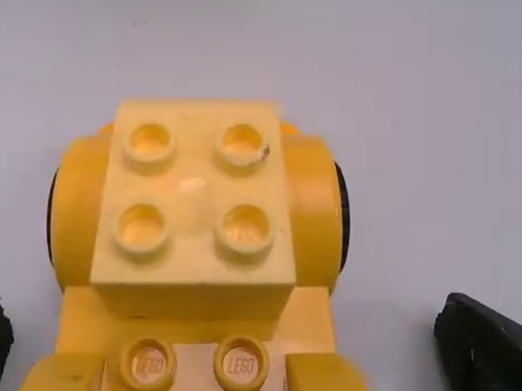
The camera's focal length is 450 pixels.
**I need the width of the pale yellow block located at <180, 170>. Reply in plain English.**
A gripper closing on the pale yellow block located at <180, 170> needs an opening of about 31 millimeters.

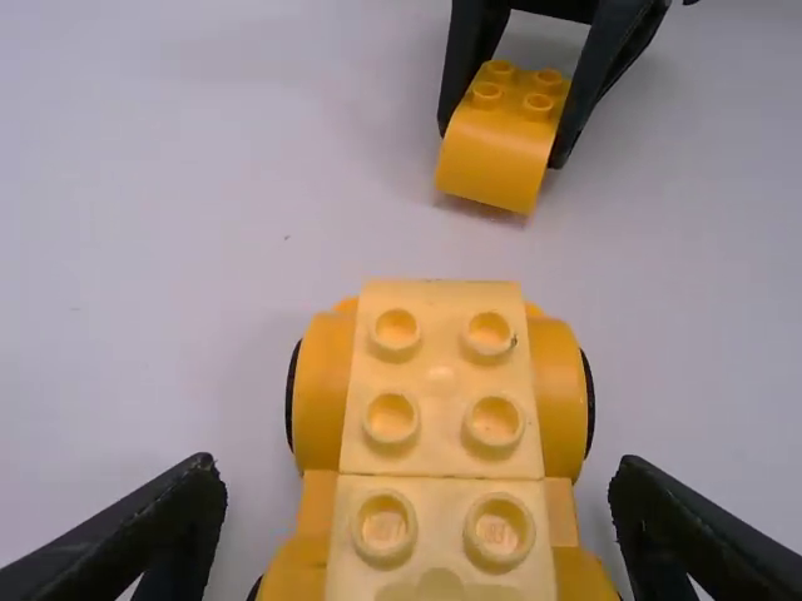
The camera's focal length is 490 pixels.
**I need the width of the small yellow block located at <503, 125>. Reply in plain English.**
A gripper closing on the small yellow block located at <503, 125> needs an opening of about 32 millimeters.

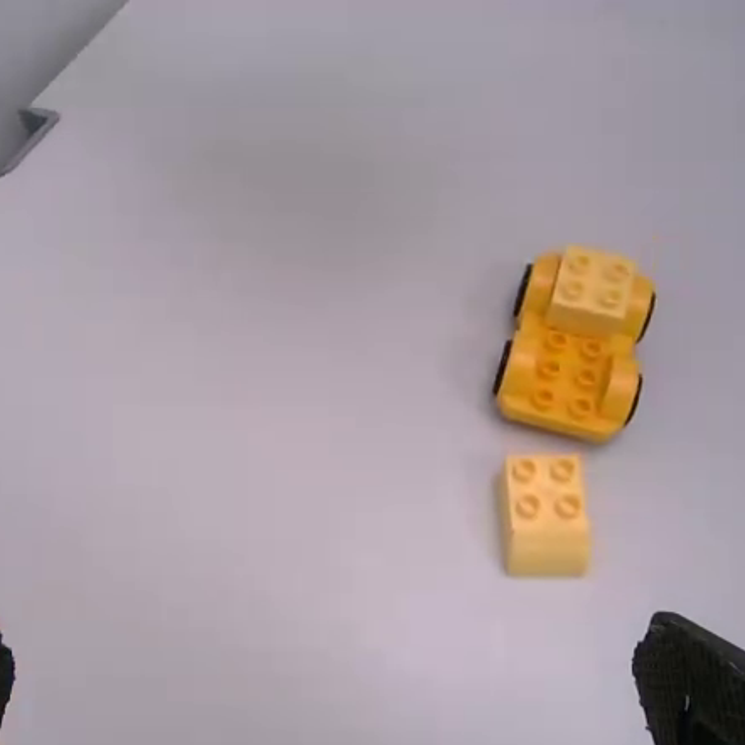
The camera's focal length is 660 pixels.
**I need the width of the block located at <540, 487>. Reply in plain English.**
A gripper closing on the block located at <540, 487> needs an opening of about 34 millimeters.

